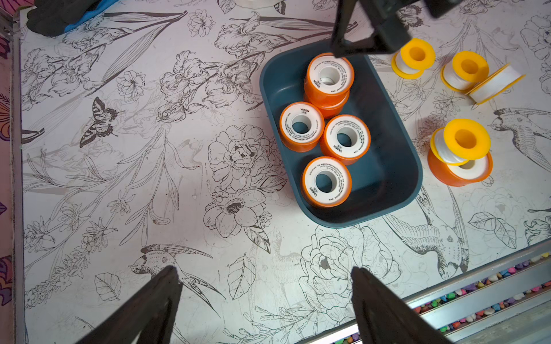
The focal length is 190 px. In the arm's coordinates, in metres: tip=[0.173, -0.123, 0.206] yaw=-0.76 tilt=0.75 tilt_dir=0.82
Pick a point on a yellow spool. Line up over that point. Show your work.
Yellow spool: at (417, 55)
Going straight down, the gripper lands at: (267, 244)
Gap right in the picture ≈ 0.264 m
Gap up in the picture ≈ 0.294 m
Picture right, in the arm's axes = (cos(yaw), sin(yaw)) = (cos(-0.76), sin(-0.76)) = (0.725, -0.689)
Picture up, in the arm's axes = (-sin(yaw), cos(yaw)) = (0.689, 0.725)
Move = gap right · picture right + gap up · picture up = 0.264 · (0.725, -0.689) + 0.294 · (0.689, 0.725) = (0.394, 0.031) m
Goal = tip + move = (0.173, -0.123) + (0.394, 0.031) = (0.567, -0.092) m
Length of the move = √(0.394² + 0.031²) = 0.395 m
Lined up to begin with (within 0.02 m)? 0.395 ≥ 0.02, so no
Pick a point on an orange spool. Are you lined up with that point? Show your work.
Orange spool: at (330, 73)
Going straight down, the gripper lands at: (267, 244)
Gap right in the picture ≈ 0.098 m
Gap up in the picture ≈ 0.241 m
Picture right, in the arm's axes = (cos(yaw), sin(yaw)) = (cos(-0.76), sin(-0.76)) = (0.725, -0.689)
Picture up, in the arm's axes = (-sin(yaw), cos(yaw)) = (0.689, 0.725)
Move = gap right · picture right + gap up · picture up = 0.098 · (0.725, -0.689) + 0.241 · (0.689, 0.725) = (0.237, 0.107) m
Goal = tip + move = (0.173, -0.123) + (0.237, 0.107) = (0.410, -0.016) m
Length of the move = √(0.237² + 0.107²) = 0.260 m
Lined up (within 0.02 m)? 0.260 ≥ 0.02, so no
